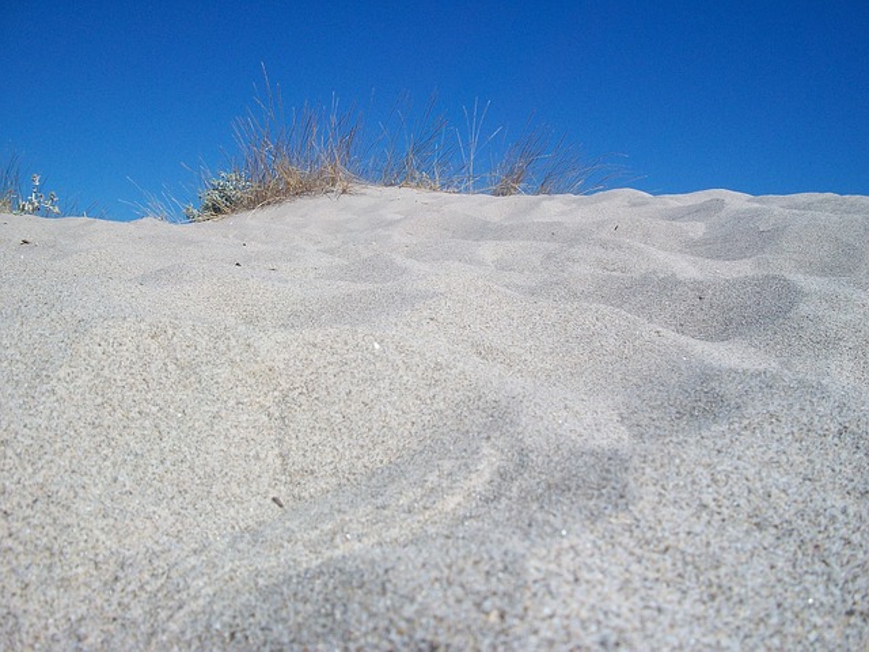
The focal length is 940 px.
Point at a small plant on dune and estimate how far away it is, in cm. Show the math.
Position in the image: (222, 197)
Edges: (188, 218), (250, 181)
Span in the image = √((250 − 188)² + (218 − 181)²) = 72 px
Physical span ≈ 30.0 cm
Depth = focal length × physical span / span in the image = 940 × 30.0 / 72 = 391.7 cm
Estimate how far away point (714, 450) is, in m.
1.727
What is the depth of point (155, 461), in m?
1.731
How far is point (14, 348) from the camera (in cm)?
185.3
